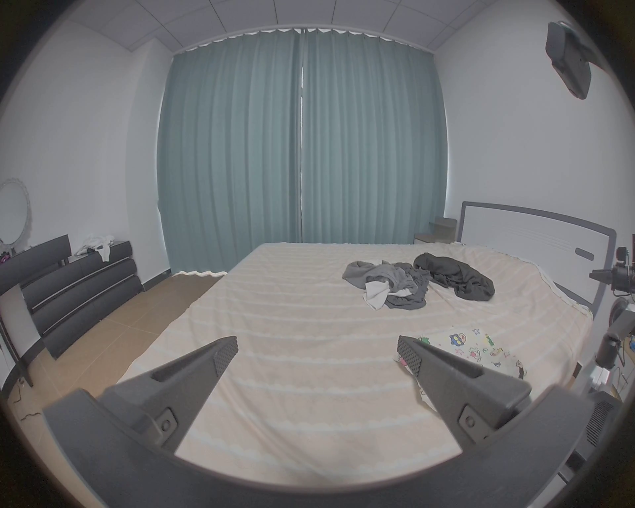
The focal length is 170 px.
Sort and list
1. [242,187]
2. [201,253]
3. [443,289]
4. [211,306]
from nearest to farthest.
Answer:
[211,306]
[443,289]
[242,187]
[201,253]

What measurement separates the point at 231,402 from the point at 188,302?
1444mm

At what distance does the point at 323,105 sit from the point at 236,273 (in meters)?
1.705

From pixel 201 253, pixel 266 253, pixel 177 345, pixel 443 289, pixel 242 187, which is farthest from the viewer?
pixel 201 253

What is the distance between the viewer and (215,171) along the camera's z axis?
1.480 m

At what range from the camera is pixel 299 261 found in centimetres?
102.7

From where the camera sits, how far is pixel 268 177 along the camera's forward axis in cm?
153.8

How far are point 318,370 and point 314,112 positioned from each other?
1.940m

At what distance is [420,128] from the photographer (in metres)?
1.451

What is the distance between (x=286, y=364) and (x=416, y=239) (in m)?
2.011

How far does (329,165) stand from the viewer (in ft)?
5.039

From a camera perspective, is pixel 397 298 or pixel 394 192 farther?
pixel 394 192

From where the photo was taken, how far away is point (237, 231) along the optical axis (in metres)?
1.681

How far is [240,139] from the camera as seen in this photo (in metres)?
1.408

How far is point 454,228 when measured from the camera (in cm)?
155.5

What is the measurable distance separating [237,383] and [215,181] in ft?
5.952

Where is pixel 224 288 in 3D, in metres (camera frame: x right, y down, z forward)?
(-0.407, 0.151, 0.690)

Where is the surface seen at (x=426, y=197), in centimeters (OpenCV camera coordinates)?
(124.9, -65.4, 170.3)

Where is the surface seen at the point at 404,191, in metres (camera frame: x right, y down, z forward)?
(0.933, -0.667, 1.640)

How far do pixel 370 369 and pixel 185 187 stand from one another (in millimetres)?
2147

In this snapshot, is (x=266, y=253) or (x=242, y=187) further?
(x=242, y=187)

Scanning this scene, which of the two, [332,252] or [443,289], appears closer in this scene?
[443,289]

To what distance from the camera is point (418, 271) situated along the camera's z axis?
28.93 inches
